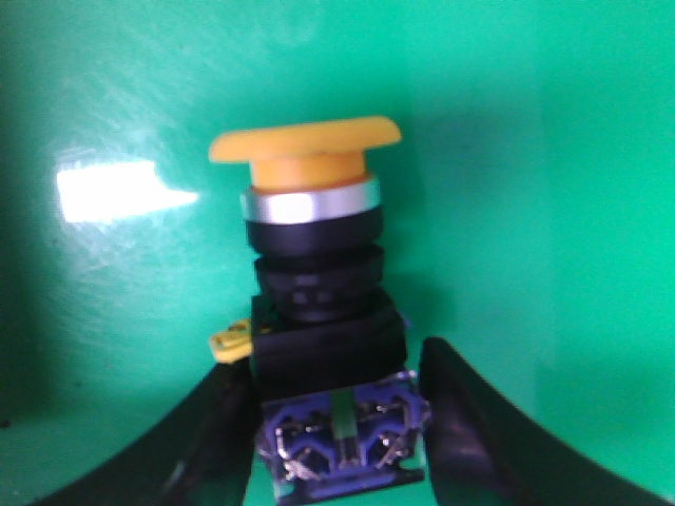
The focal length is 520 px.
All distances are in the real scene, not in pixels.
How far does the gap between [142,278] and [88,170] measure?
28 millimetres

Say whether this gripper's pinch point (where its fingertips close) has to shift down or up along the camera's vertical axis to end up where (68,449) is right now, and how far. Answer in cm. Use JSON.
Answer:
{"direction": "down", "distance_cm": 1.8}

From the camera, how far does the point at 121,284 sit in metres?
0.123

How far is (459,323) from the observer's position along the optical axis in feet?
0.464

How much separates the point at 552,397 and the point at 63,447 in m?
0.130

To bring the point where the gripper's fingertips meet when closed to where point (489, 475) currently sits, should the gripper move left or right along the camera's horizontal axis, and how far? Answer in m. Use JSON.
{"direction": "right", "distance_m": 0.018}

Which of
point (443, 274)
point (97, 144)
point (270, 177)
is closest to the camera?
point (270, 177)

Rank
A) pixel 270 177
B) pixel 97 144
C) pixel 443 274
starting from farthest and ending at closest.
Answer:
pixel 443 274, pixel 97 144, pixel 270 177

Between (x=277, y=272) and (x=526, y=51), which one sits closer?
(x=277, y=272)

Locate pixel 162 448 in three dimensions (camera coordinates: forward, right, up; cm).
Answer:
(7.4, -2.4, -2.9)

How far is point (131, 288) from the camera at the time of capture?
0.124 metres

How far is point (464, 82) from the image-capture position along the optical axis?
13.1cm

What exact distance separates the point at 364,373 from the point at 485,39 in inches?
3.45

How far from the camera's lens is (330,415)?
0.103 m

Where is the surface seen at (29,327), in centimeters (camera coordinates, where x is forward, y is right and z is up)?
(12.0, -7.0, -2.0)

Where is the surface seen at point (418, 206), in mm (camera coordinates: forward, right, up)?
(134, 22, 9)

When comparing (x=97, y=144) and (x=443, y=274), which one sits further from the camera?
(x=443, y=274)

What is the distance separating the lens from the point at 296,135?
89 mm

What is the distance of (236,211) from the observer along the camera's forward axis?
0.126 m

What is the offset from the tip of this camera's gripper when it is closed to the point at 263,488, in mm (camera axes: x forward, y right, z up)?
(21, -22, -33)

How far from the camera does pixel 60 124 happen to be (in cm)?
11.5

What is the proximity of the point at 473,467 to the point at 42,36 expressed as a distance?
0.119 meters

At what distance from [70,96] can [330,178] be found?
6.4 cm

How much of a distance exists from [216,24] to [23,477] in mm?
116

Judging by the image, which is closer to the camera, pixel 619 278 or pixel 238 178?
pixel 238 178

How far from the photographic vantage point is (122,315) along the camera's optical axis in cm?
12.4

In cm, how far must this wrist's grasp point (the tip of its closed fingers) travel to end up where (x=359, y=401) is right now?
1.3
